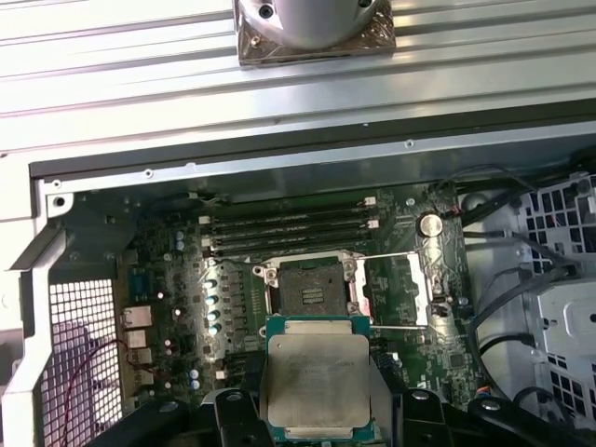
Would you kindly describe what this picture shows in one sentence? A black gripper holds a square processor chip over a green motherboard inside a metal computer case, with a ribbed metal surface beyond it.
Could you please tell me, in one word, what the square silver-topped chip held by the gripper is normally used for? Computing
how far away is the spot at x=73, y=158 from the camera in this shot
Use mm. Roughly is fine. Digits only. 196
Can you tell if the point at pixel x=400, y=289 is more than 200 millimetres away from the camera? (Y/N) Y.
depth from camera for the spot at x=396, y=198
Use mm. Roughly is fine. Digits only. 340
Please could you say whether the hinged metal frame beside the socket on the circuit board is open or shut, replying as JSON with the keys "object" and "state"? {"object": "socket frame", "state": "open"}
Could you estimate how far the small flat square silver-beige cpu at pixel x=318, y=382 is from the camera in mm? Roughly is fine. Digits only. 158
